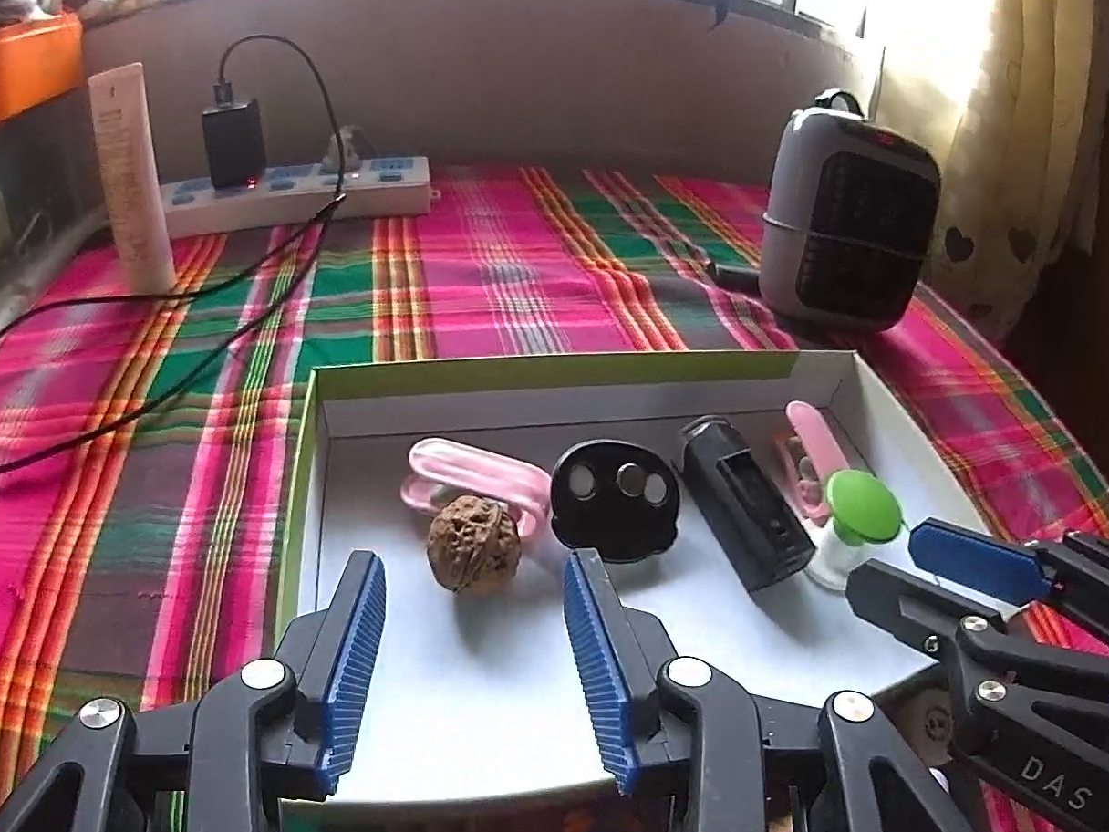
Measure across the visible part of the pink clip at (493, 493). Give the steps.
Actual span ≈ 4.6 cm
Edges: (409, 465), (548, 511)
Span in the image = √((548 - 409)² + (511 - 465)²) = 146 px
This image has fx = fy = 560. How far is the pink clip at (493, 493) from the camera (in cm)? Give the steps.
Depth = focal length · actual span / span in the image = 560 · 4.6 / 146 = 17.6 cm
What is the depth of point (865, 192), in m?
0.240
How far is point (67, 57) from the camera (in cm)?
32.1
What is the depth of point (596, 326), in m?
0.288
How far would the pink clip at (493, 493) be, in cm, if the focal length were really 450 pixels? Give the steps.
Depth = focal length · actual span / span in the image = 450 · 4.6 / 146 = 14.2 cm
